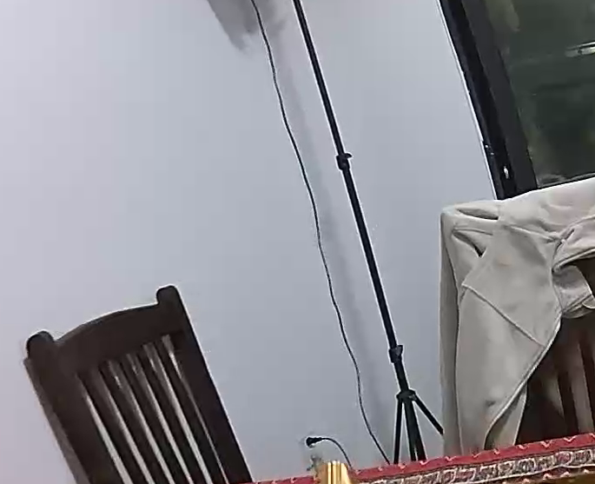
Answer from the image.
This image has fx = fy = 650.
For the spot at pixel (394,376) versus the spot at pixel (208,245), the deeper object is the spot at pixel (394,376).
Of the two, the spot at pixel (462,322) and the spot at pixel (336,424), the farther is the spot at pixel (336,424).
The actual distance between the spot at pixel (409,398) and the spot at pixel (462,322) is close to 2.6 ft.
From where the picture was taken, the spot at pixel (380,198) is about 6.0 ft away.
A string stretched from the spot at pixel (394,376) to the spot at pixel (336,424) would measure 0.8 ft.
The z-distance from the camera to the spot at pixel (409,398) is 5.9 ft.
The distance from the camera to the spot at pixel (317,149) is 6.0 ft.
